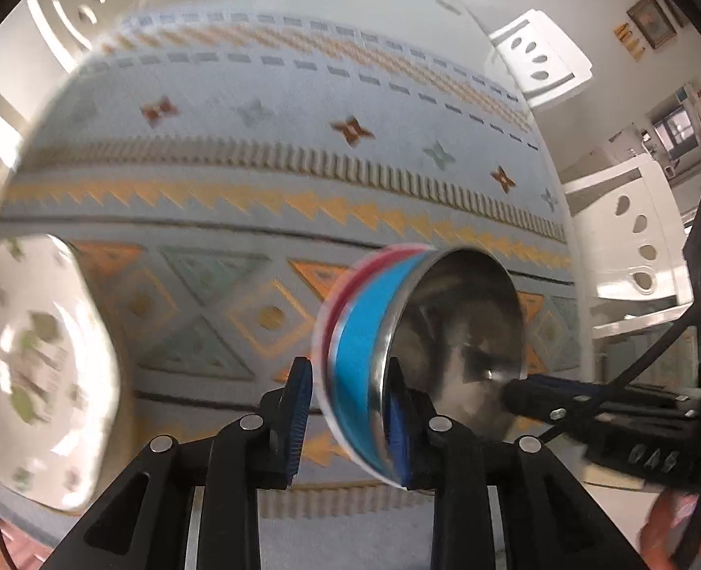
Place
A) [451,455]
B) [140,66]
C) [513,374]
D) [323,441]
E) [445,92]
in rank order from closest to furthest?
[451,455] → [513,374] → [323,441] → [140,66] → [445,92]

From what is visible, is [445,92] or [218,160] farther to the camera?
[445,92]

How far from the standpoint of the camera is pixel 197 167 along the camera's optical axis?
218 mm

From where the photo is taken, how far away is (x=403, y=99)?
1.033 ft

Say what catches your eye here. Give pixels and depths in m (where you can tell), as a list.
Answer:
- flowered plate [27, 368]
- blue bowl [360, 368]: 0.125 m

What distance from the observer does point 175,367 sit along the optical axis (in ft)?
0.585

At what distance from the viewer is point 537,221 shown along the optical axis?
33.2 centimetres

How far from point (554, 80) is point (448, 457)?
2.606ft

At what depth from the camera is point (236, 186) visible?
0.738ft

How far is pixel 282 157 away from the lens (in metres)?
0.244

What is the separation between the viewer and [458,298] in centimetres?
16.9

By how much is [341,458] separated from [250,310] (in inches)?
5.00

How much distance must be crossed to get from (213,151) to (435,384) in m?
0.253

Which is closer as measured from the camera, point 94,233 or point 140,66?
point 94,233

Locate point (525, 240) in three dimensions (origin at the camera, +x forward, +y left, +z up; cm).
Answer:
(31.4, -20.8, 5.3)

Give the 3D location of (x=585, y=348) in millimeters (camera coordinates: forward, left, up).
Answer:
(310, -318, -84)

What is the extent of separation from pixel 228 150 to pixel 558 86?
70.6 cm

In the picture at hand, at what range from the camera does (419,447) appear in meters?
0.074
